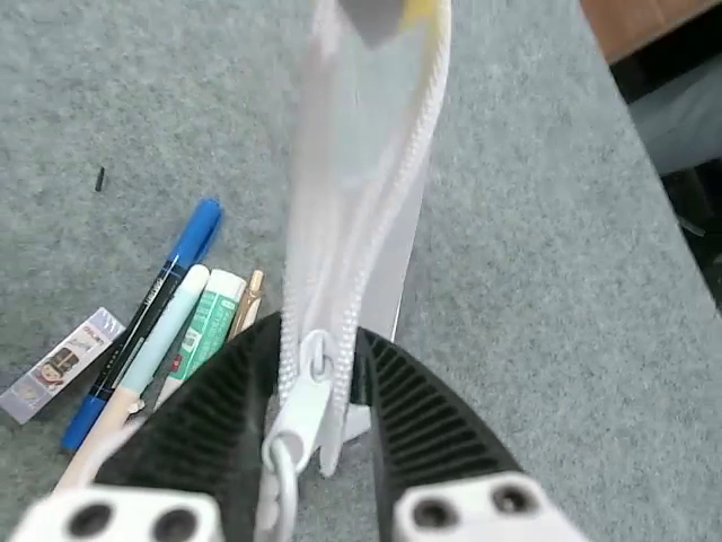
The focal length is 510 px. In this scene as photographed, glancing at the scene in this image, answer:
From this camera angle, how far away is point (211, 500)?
0.076 meters

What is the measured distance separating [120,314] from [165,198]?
6.4 cm

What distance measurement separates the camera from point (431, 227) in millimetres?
334

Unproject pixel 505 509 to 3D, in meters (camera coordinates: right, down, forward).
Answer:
(0.022, 0.037, 0.077)

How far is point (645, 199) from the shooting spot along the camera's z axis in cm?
41.8

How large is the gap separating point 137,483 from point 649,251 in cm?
43.1

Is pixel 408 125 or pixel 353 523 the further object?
pixel 353 523

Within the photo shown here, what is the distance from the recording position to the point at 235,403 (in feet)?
0.329

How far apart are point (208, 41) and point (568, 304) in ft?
0.967

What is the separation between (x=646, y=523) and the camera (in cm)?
37.8

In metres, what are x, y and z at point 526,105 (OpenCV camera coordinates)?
(0.126, -0.116, 0.379)

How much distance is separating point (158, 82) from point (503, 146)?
0.754 ft

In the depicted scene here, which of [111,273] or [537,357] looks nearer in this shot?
[111,273]

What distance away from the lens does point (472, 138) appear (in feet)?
1.168

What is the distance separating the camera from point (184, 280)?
0.262 meters

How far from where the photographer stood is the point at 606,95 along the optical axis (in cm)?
41.3

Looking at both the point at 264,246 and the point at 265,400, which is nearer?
the point at 265,400

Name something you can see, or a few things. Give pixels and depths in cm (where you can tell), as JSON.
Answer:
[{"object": "white zip pouch", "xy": [361, 171], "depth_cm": 12.8}, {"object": "pull ring", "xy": [278, 464]}, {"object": "stationery", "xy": [170, 328], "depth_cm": 25.5}]
